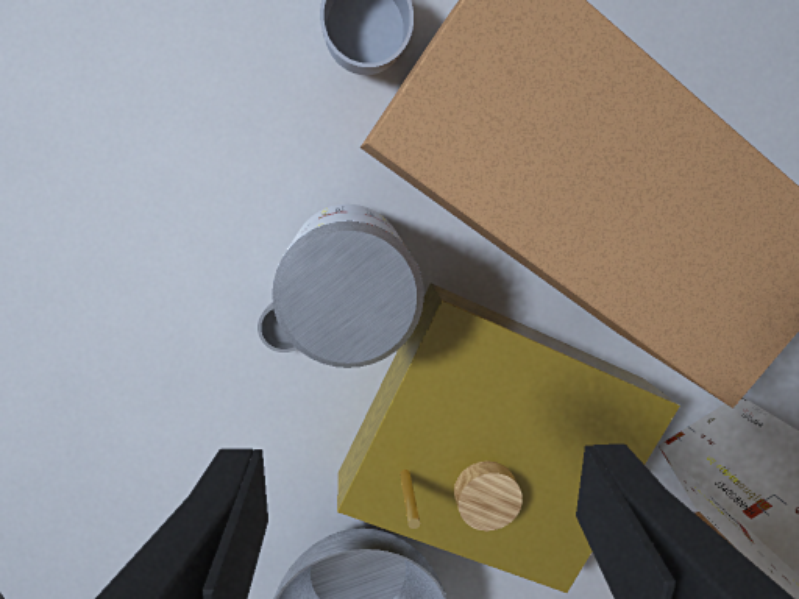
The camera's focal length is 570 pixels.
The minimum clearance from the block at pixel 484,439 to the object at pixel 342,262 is 21 mm.
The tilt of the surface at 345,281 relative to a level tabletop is 0 degrees.
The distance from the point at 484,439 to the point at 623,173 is 192 mm.
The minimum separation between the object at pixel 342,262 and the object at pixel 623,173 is 27 mm.
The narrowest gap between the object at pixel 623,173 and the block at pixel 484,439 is 22 mm.
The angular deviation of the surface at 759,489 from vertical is 0 degrees.
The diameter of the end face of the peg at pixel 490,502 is 41 mm.
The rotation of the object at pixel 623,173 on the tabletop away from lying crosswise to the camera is 35 degrees.
